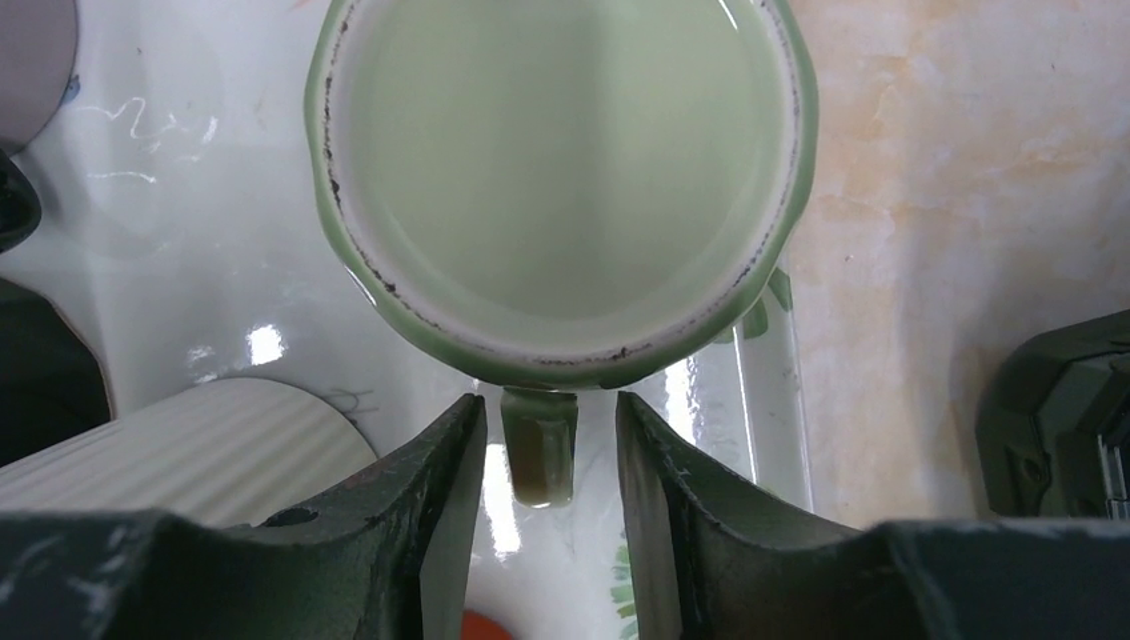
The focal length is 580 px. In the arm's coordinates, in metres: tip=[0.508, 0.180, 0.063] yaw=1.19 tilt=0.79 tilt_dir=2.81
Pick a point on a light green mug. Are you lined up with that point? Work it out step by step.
Light green mug: at (563, 143)
Going straight down, the gripper lands at: (549, 403)
Offset right in the image ≈ 0.005 m
Offset up in the image ≈ 0.053 m
Image right, in the arm's axes = (cos(yaw), sin(yaw)) = (cos(1.19), sin(1.19)) = (0.372, 0.928)
Image up, in the arm's axes = (-sin(yaw), cos(yaw)) = (-0.928, 0.372)
Move = offset right × image right + offset up × image up = 0.005 × (0.372, 0.928) + 0.053 × (-0.928, 0.372) = (-0.047, 0.024) m
New position = tip + move = (0.508, 0.180) + (-0.047, 0.024) = (0.461, 0.204) m
Length of the move = √((-0.047)² + 0.024²) = 0.053 m
Lined up (within 0.02 m)? 0.053 ≥ 0.02, so no
